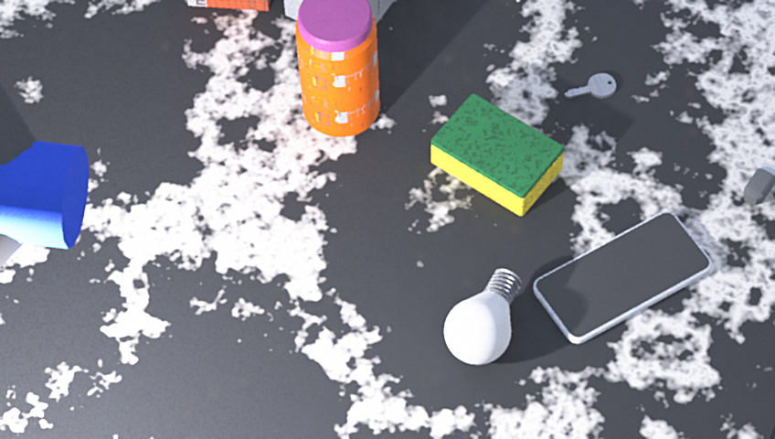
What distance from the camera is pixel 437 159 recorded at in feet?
6.675

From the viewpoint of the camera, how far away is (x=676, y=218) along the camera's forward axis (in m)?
2.001

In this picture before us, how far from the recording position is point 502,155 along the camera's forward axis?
200.8 cm

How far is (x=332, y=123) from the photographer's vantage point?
2.039 metres

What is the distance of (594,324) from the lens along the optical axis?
6.382 feet

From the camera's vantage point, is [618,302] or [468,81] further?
[468,81]

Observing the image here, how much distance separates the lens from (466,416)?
6.267 ft

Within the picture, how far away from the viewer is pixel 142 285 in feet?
6.513

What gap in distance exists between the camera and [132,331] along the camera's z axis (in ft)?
6.434

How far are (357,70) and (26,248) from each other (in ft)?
1.079

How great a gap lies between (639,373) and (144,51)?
554 mm

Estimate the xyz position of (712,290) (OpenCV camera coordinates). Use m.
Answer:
(0.279, 0.061, 1.970)

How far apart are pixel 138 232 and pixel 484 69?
352 mm

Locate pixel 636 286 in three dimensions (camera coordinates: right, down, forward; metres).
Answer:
(0.213, 0.057, 1.964)

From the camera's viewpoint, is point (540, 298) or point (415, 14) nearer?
point (540, 298)

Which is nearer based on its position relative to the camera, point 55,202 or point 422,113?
point 55,202

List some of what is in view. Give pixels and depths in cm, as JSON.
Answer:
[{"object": "jar", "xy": [338, 65], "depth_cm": 196.5}, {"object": "phone", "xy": [621, 276], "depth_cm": 197.0}]

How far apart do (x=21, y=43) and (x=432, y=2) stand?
38.4 centimetres
